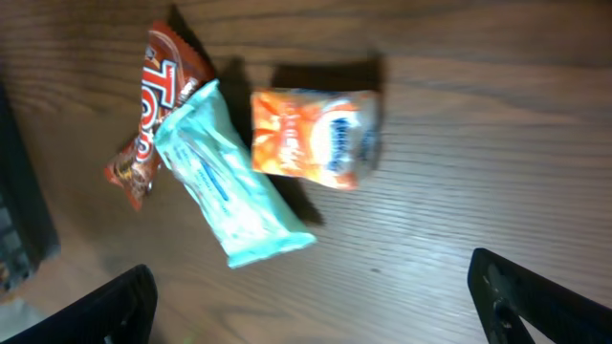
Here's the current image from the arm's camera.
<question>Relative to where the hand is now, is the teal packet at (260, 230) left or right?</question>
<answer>left</answer>
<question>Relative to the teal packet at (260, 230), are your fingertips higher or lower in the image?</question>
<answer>lower</answer>
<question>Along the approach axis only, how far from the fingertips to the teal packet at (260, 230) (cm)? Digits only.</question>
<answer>10.7</answer>
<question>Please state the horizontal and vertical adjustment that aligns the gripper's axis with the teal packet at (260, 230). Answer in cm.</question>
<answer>3.0 left, 5.6 down</answer>
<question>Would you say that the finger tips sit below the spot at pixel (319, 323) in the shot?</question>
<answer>no</answer>
